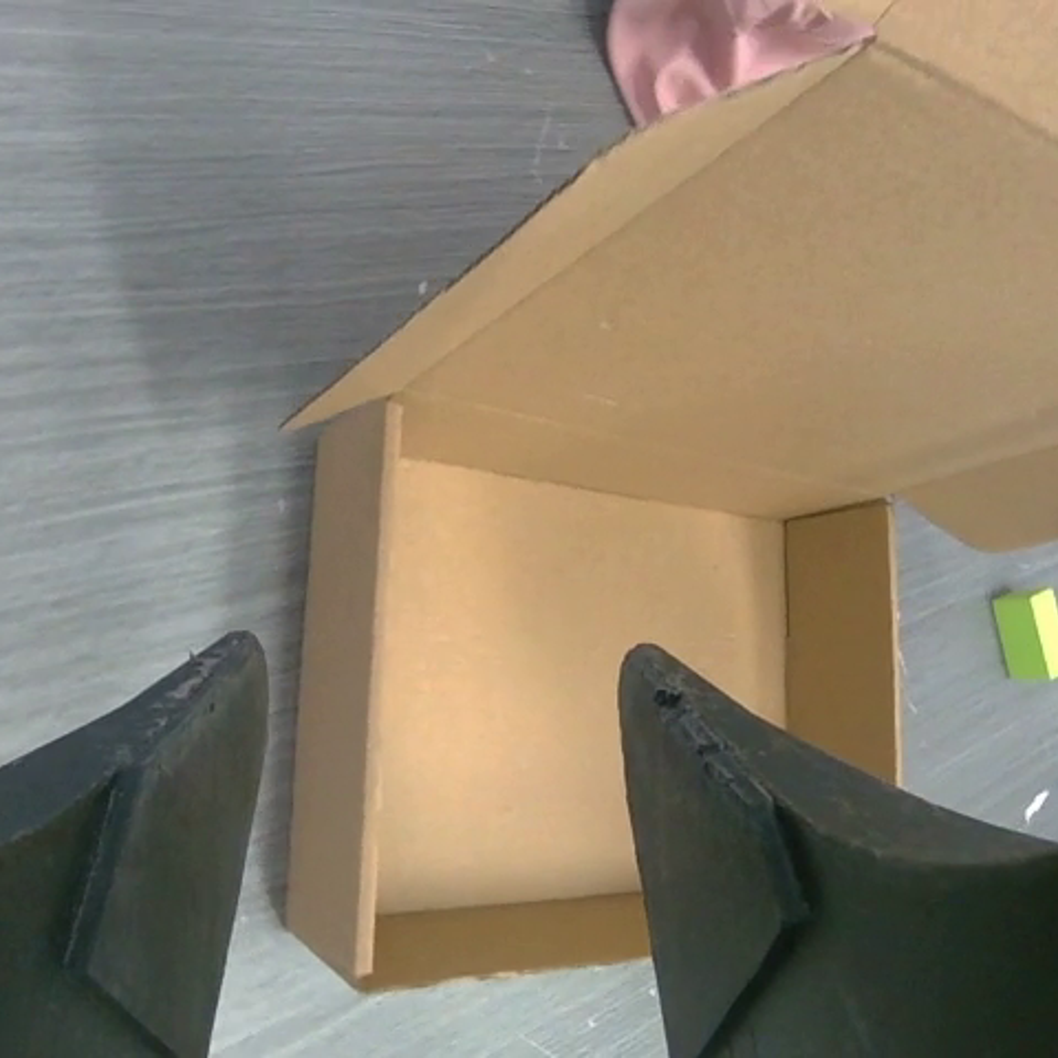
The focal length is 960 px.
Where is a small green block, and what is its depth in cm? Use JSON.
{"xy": [1028, 618], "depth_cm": 55.9}
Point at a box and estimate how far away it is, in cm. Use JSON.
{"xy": [970, 276], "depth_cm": 22.9}
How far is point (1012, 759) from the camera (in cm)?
56.9
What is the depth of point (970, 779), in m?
0.55
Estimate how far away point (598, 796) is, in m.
0.41
